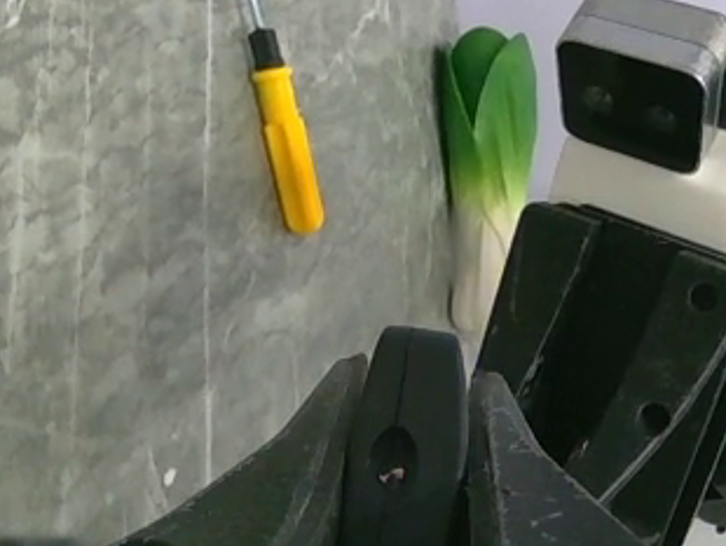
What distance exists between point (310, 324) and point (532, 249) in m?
0.245

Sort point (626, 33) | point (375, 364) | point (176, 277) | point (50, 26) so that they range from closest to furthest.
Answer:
point (375, 364)
point (626, 33)
point (50, 26)
point (176, 277)

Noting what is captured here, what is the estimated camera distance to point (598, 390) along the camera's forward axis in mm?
244

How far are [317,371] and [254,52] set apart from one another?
0.161 meters

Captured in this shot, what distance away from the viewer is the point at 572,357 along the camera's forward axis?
248 mm

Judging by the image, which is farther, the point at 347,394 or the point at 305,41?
the point at 305,41

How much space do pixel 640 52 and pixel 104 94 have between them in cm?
20.4

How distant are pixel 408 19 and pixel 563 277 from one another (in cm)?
46.5

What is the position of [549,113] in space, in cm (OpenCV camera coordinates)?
(16.7, -14.2, 81.0)

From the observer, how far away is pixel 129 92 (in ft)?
1.174

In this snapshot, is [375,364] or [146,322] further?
[146,322]

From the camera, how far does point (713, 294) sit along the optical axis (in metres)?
0.223

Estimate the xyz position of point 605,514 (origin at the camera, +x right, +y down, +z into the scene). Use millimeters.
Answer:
(23, 23, 86)

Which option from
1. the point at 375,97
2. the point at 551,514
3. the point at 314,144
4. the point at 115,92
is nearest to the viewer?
the point at 551,514

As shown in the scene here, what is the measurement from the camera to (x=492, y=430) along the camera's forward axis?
0.113 m

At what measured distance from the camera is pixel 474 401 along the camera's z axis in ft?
0.410

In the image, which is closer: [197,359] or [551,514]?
[551,514]

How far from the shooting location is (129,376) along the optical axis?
13.44 inches

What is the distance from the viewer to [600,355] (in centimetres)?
24.4

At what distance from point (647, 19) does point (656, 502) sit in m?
0.124

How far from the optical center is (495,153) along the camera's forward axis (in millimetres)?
675

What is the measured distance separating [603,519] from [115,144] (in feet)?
0.963

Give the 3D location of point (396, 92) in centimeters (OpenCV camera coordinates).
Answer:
(2.4, -12.3, 62.7)
